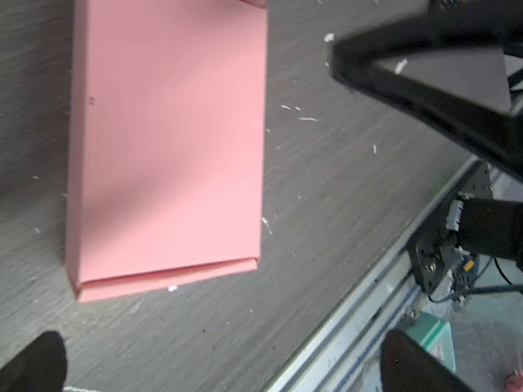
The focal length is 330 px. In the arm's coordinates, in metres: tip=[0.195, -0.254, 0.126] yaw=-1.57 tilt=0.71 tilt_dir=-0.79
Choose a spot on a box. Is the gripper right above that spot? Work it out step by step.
Box: at (169, 27)
Going straight down, the gripper lands at: (135, 281)
Error right in the picture ~ 0.016 m
Error up in the picture ~ 0.117 m
Picture right, in the arm's axes = (cos(yaw), sin(yaw)) = (cos(-1.57), sin(-1.57)) = (0.001, -1.000)
Picture up, in the arm's axes = (-sin(yaw), cos(yaw)) = (1.000, 0.001)
Move = error right * picture right + error up * picture up = 0.016 * (0.001, -1.000) + 0.117 * (1.000, 0.001) = (0.117, -0.016) m
New position = tip + move = (0.195, -0.254) + (0.117, -0.016) = (0.312, -0.270) m
Distance to move = sqrt(0.117**2 + (-0.016)**2) = 0.118 m
Lined up (within 0.02 m)? 0.118 >= 0.02, so no
